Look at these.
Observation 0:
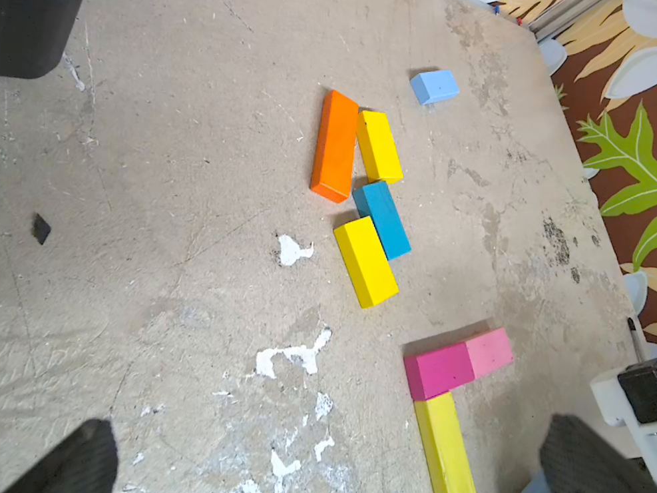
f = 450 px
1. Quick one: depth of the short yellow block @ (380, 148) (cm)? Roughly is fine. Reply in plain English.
Somewhere near 38 centimeters.
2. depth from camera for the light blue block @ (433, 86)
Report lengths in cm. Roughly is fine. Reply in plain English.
I'd estimate 46 centimeters.
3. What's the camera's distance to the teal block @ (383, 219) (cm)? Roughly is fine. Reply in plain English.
It's roughly 36 centimeters from the lens.
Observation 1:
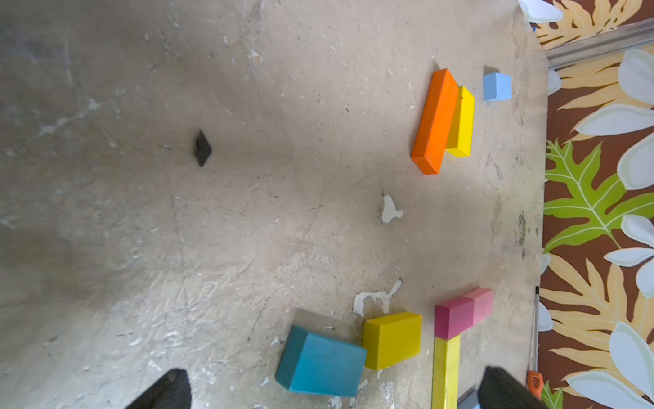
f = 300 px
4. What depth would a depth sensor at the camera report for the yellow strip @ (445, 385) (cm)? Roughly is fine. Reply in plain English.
Maybe 29 centimeters.
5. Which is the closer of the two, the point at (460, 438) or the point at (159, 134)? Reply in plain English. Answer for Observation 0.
Going with the point at (159, 134).
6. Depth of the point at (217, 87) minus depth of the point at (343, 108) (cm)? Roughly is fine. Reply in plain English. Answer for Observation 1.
My estimate is -6 centimeters.
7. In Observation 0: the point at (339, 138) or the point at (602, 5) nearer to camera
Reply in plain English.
the point at (339, 138)
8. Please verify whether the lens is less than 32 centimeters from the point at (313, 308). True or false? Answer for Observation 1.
True
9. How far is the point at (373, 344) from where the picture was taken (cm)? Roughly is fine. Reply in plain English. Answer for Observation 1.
It's about 21 centimeters away.
